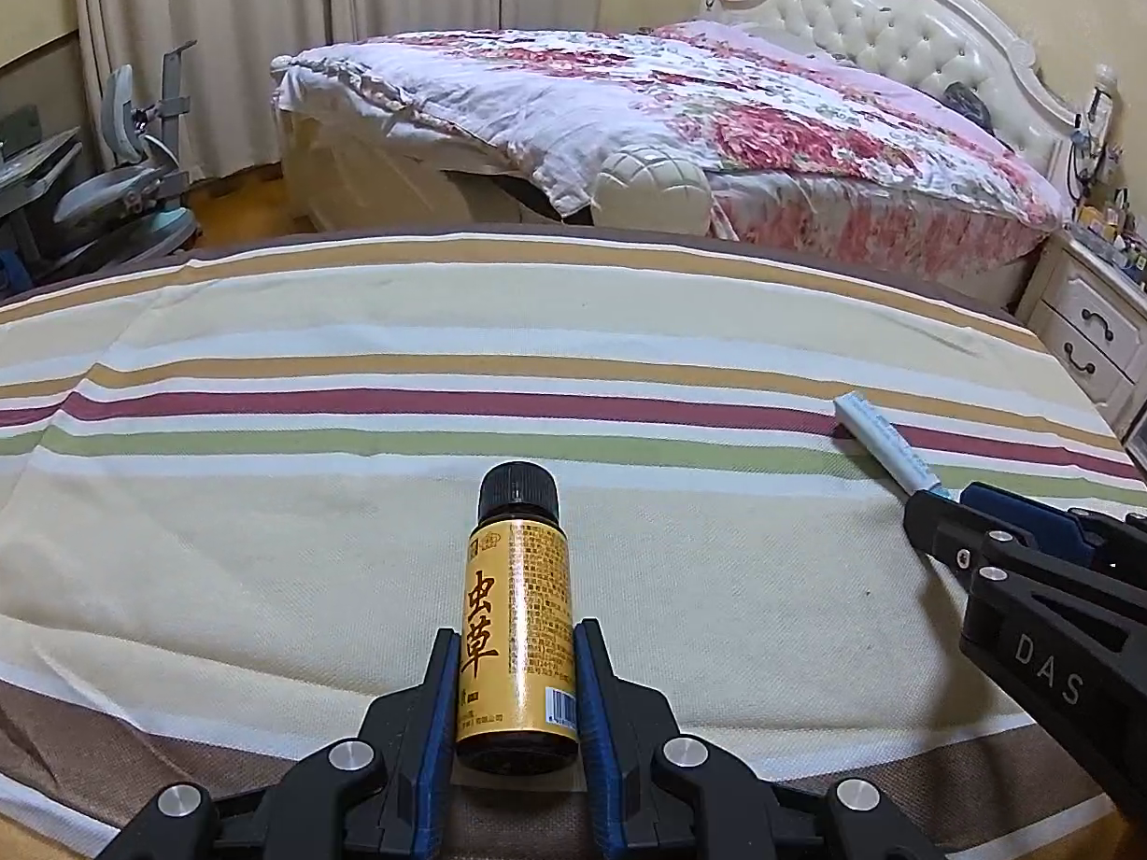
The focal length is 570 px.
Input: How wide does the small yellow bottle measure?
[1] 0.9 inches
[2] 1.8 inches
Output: 1
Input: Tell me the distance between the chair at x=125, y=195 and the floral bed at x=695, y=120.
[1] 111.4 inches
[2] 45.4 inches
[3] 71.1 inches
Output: 3
